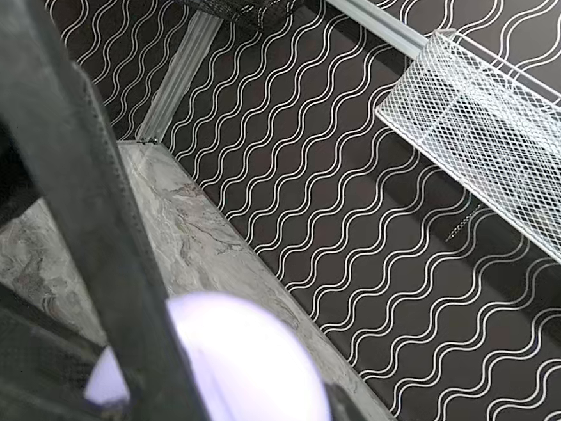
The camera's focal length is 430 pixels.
Of the two, the spot at (146, 371) and the spot at (546, 395), the farther is the spot at (546, 395).
In the real scene, the spot at (476, 243) and the spot at (344, 103) are separated by 26.0 centimeters, point to point.
The camera sees the spot at (285, 16) at a depth of 72.2 centimeters.
Relative to the camera, the spot at (183, 33) sits at a depth of 77.4 centimeters.
In camera coordinates, the spot at (123, 51) has a depth of 69.0 centimeters.
The camera sees the spot at (344, 103) at a depth of 69.7 centimeters.
Straight-line distance, the spot at (546, 395) to the spot at (183, 33): 74.9 centimeters.
